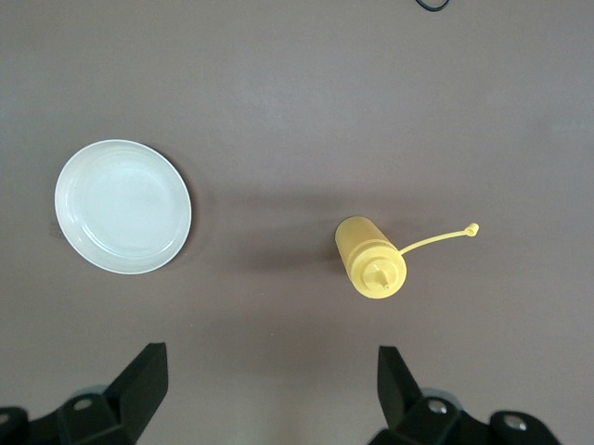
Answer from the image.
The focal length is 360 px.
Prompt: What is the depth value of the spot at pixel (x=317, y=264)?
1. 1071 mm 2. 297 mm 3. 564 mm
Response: 3

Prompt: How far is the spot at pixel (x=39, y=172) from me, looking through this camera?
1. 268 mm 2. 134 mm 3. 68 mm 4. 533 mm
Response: 4

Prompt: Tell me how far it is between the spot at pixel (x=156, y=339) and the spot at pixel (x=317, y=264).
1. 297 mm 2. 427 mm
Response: 1

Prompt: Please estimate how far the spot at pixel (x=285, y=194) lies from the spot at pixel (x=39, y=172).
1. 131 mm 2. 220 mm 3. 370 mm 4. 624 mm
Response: 3

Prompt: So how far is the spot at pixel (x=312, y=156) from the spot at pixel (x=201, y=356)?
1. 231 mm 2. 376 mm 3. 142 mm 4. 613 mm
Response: 2

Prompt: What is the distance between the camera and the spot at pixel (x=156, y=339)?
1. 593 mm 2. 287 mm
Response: 1

